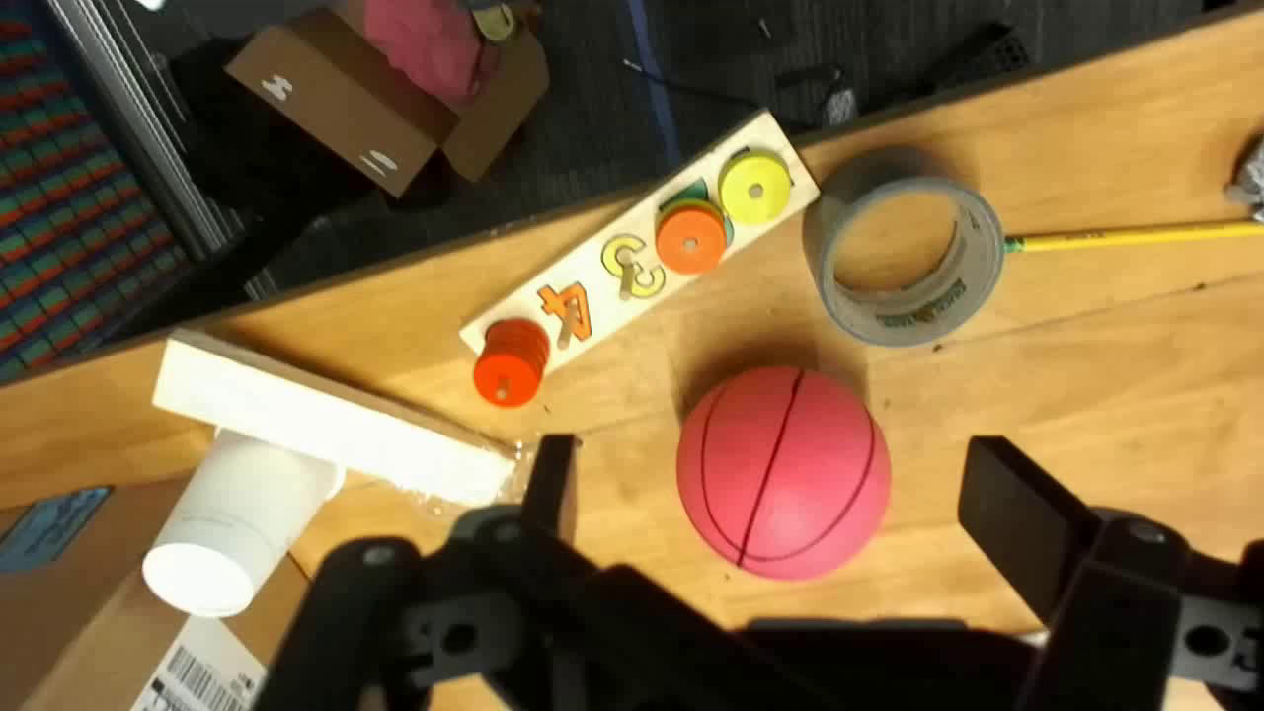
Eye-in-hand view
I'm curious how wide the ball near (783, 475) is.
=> Maybe 11.3 cm.
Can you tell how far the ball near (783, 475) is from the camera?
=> Its depth is about 36.3 cm.
